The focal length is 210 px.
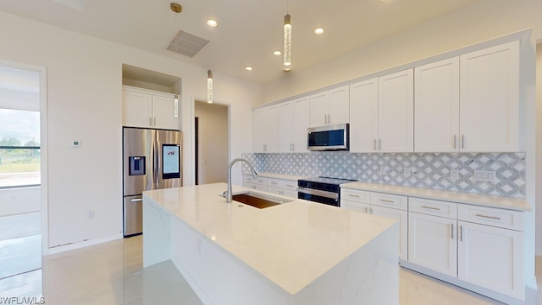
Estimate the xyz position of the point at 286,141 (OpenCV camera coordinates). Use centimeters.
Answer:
(30, -22, 413)

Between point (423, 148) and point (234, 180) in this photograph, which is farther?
point (234, 180)

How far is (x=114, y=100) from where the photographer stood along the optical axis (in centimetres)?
327

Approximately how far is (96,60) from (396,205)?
4.50m

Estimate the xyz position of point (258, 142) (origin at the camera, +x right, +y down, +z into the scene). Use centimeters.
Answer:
(-29, -23, 485)

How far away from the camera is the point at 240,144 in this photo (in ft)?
15.8

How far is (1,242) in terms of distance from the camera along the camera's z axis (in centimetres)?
311

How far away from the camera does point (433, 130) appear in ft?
7.75

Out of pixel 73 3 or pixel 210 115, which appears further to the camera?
pixel 210 115

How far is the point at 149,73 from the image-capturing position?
3797 millimetres

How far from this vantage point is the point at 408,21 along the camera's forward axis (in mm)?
2716

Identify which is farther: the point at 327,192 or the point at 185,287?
the point at 327,192

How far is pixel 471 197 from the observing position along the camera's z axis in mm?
2086

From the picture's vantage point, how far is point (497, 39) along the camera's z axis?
6.45 feet

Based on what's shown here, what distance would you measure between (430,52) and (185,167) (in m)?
4.15

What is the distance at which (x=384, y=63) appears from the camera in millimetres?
3145

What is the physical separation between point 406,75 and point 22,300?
4494mm

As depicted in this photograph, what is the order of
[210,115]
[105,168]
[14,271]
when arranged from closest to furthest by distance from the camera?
[14,271], [105,168], [210,115]

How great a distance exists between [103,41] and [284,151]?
11.0 ft

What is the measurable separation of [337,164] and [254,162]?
6.95 ft

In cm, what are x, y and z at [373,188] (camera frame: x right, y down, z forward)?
(126, 45, 263)

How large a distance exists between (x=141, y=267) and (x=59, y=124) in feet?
7.24

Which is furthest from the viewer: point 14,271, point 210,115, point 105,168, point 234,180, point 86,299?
point 210,115
